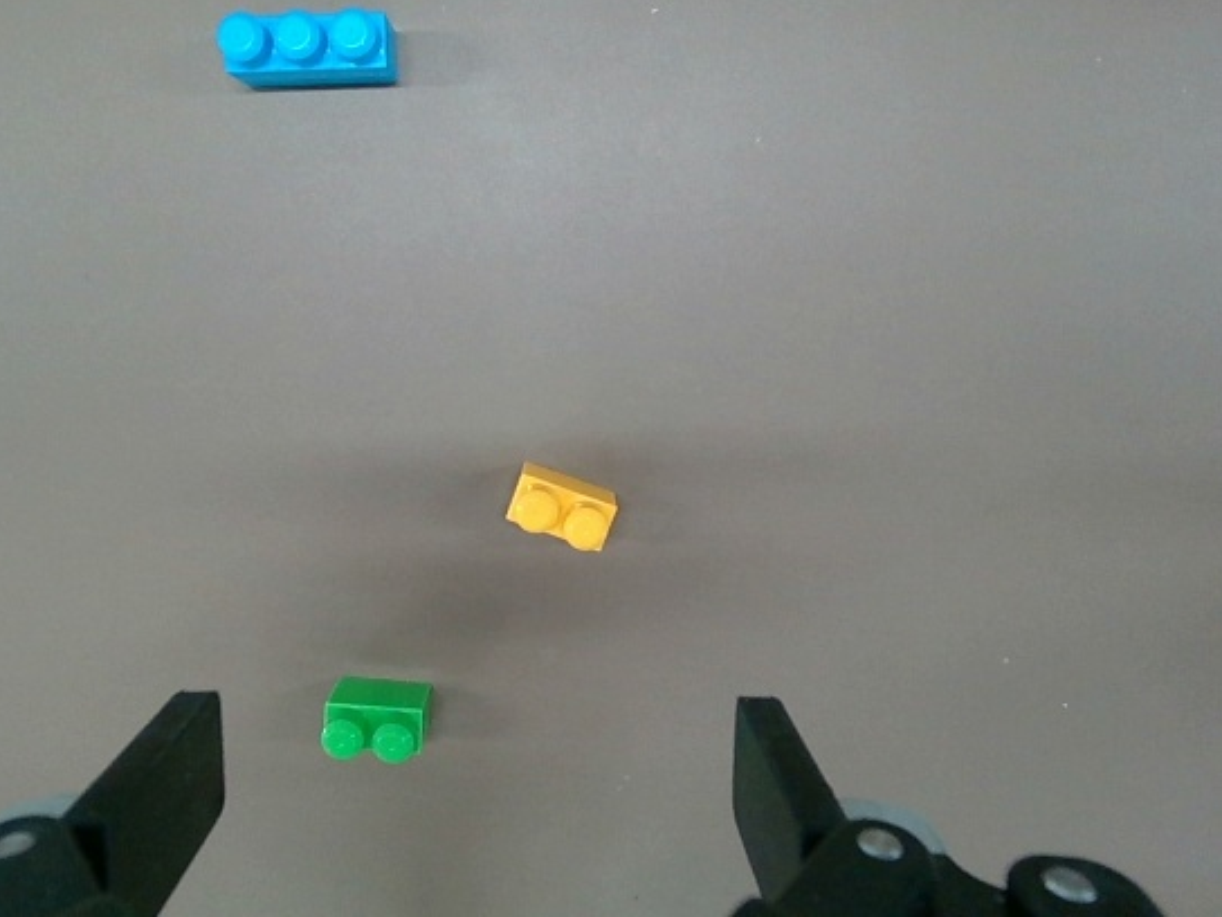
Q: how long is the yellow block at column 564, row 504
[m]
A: 0.063
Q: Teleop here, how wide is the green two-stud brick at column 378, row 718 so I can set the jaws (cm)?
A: 6.5
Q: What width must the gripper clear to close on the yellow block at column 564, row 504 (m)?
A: 0.041
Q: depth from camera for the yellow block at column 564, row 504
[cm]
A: 52.6
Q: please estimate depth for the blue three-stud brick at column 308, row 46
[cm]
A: 48.3
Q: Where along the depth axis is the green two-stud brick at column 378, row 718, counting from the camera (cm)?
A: 54.7
